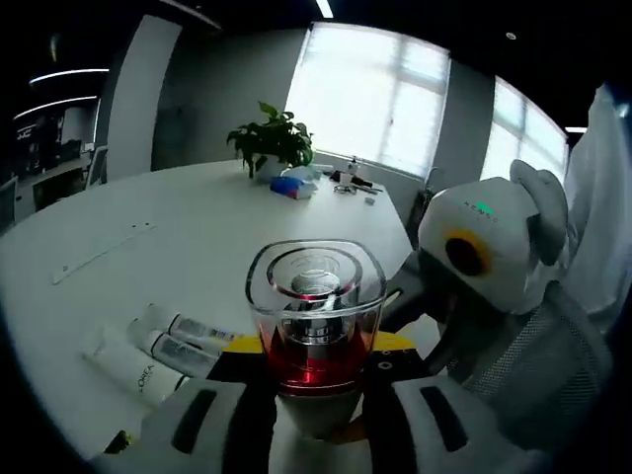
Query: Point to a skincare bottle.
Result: x=316, y=326
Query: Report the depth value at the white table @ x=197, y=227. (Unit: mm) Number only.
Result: 394
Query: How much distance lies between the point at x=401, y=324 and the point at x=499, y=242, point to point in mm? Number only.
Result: 87
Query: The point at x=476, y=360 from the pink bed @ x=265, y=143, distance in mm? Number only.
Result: Pink bed not visible.
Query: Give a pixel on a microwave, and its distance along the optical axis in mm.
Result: Not found.
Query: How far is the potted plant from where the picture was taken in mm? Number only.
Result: 789
